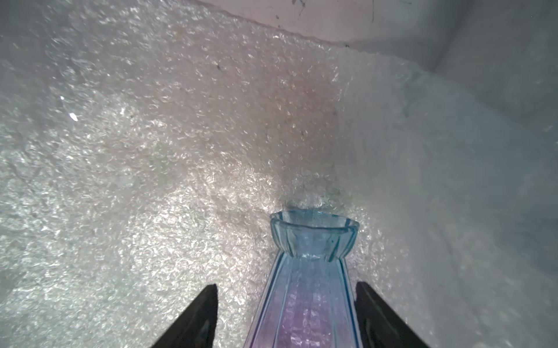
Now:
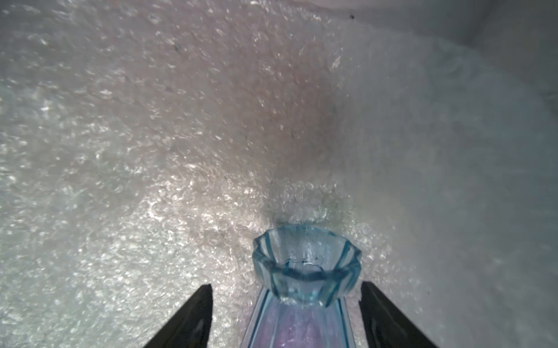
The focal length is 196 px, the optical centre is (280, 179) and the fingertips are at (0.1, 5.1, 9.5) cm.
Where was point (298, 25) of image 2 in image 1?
[307, 51]
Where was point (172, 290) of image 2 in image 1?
[198, 264]
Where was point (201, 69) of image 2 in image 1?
[235, 81]
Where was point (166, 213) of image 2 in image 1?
[200, 192]
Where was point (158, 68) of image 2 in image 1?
[205, 81]
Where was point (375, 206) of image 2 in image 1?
[370, 195]
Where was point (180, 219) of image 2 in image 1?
[210, 198]
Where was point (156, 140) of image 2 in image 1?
[199, 133]
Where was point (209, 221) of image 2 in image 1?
[233, 202]
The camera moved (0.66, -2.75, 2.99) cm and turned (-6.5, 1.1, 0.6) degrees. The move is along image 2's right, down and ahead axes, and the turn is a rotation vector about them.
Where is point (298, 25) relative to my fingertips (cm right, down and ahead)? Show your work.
Match in image 1: (307, 51)
Lens distortion: small
Corrected for the turn = (307, 51) rotated by (6.5, -1.1, -0.6) degrees = (304, 17)
Disparity in y = 17 - 25 = -8 px, too small to triangulate
Depth: about 10.7 cm
Right of the camera: about 0.9 cm
Down from the camera: about -7.9 cm
Offset = (right, down, depth) - fingertips = (0.9, -7.9, 10.7) - (0.1, 5.1, 9.5) = (0.8, -13.0, 1.2) cm
Between the fingers? no
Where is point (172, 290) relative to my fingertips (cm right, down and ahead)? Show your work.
Match in image 1: (198, 264)
Lens distortion: small
Corrected for the turn = (198, 264) rotated by (6.5, -1.1, -0.6) degrees = (198, 240)
Disparity in y = 240 - 290 = -50 px
Pixels from centre = 240 - 179 = 61 px
Depth = (focal length * move down - pixels from centre * move ahead) / disparity = (196 * (-2.75) - 61 * 2.99) / (-50) = (-539 - 182.39) / (-50) = -721.39 / (-50) = 14.4 cm
Right of the camera: about -8.0 cm
Down from the camera: about 7.6 cm
Offset = (right, down, depth) - fingertips = (-8.0, 7.6, 14.4) - (0.1, 5.1, 9.5) = (-8.1, 2.5, 4.9) cm
Between the fingers? no
